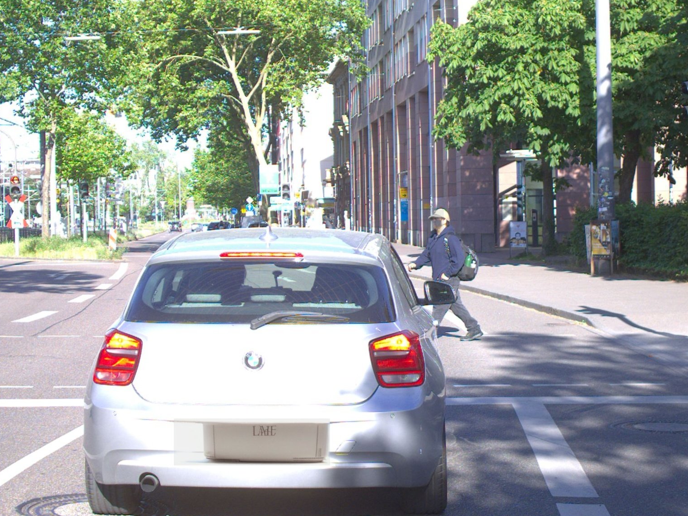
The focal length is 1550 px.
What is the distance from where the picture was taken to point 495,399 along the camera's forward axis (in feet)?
42.0

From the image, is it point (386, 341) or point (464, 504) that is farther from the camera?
point (464, 504)

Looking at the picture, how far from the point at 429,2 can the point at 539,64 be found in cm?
3640

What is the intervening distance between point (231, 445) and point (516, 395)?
6471mm

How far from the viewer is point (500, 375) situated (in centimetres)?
1484

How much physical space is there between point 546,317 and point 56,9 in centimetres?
4038

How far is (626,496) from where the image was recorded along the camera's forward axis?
324 inches

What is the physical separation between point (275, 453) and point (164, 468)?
510 millimetres

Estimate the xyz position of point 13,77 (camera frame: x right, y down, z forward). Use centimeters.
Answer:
(-1317, -715, 6151)

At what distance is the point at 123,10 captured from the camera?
63873 mm

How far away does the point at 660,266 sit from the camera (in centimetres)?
3384

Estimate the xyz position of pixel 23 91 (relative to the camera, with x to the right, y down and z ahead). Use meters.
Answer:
(-12.55, -6.46, 60.43)

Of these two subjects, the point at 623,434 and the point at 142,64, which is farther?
the point at 142,64

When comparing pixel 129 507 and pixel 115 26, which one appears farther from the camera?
pixel 115 26

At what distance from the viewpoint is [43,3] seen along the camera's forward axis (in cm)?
5934

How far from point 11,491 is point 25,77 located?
54.4 m

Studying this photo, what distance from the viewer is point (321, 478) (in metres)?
6.92

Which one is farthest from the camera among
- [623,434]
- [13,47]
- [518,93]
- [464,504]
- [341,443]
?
[13,47]

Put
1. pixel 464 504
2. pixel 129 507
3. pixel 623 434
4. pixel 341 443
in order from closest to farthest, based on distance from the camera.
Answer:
pixel 341 443 < pixel 129 507 < pixel 464 504 < pixel 623 434

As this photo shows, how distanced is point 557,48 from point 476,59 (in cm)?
198

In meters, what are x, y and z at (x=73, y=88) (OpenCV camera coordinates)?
(-11.11, -6.93, 63.55)

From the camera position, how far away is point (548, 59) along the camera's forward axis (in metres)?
37.9

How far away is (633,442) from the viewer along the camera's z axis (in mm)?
10251
